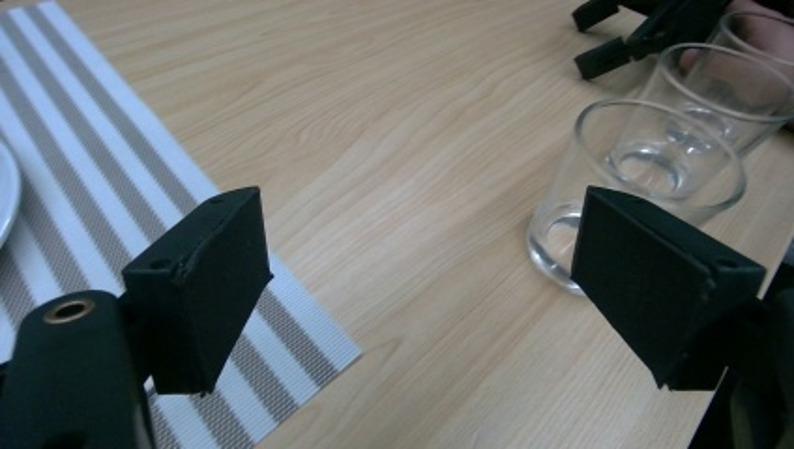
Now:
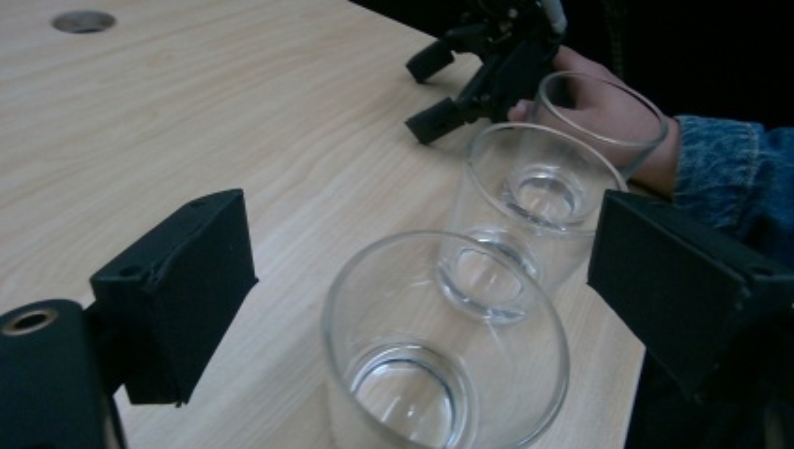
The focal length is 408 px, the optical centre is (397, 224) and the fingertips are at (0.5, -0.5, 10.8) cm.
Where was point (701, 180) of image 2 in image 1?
out of view
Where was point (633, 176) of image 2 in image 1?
[789, 123]
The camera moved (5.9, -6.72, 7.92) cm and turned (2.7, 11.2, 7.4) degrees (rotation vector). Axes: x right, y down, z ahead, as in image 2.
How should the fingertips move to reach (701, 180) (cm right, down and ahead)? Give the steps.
Match in image 1: out of view, so can't triangulate
Depth ≈ 27.0 cm
Right of the camera ≈ 20.4 cm
Down from the camera ≈ -3.0 cm
Offset = (right, down, depth) - fingertips = (20.4, -3.0, 27.0) - (0.5, -0.5, 10.8) = (19.9, -2.5, 16.2) cm
If I closed now, would that point be between the fingertips? no
